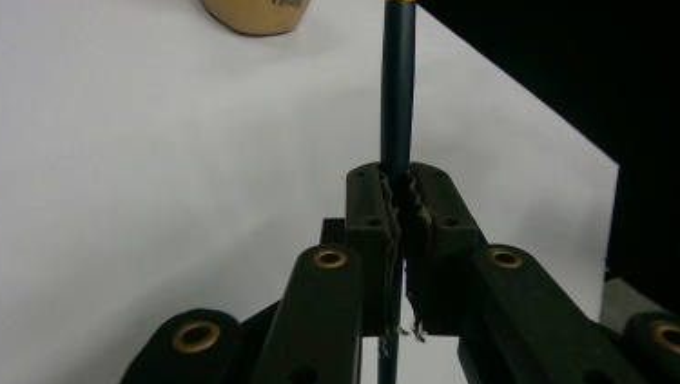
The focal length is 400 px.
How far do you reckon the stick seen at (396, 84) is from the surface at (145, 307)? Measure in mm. 125
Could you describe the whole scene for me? A black gripper with brass-coloured rings at its joints has a slim dark blue rod between its jaws. Below is a white surface with a rounded tan object partly visible at the top edge. Beyond the surface on the right, the background is mostly black.
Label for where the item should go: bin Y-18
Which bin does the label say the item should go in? Bin Y-18
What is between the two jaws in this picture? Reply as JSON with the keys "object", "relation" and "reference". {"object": "dark blue rod", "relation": "between", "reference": "gripper jaws"}
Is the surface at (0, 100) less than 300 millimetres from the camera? Yep.
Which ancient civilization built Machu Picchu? The Inca
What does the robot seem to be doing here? It seems to be gripping a slim dark blue rod over a white surface.
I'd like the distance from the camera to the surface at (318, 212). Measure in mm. 213
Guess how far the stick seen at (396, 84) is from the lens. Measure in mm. 85
